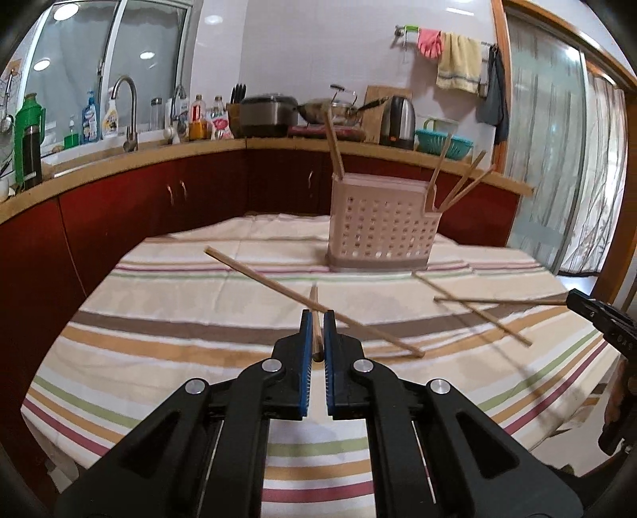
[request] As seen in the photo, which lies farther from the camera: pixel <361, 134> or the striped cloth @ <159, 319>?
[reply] It's pixel <361, 134>.
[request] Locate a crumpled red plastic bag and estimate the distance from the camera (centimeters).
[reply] There isn't a crumpled red plastic bag in this view.
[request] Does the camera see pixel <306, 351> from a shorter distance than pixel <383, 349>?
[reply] Yes
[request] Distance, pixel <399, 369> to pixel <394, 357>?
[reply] It's about 1.8 centimeters.
